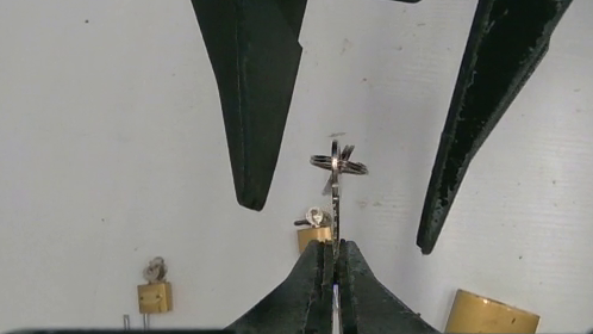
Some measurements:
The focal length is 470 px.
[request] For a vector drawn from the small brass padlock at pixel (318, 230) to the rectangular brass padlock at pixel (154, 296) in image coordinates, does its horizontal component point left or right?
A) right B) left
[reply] B)
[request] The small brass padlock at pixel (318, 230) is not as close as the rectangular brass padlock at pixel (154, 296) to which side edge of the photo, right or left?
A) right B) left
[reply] B)
